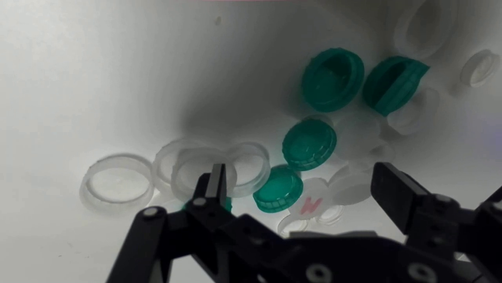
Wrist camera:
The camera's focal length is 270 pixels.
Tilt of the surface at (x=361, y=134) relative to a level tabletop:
1°
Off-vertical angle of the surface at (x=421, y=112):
89°
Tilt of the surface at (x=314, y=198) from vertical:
79°
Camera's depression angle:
51°
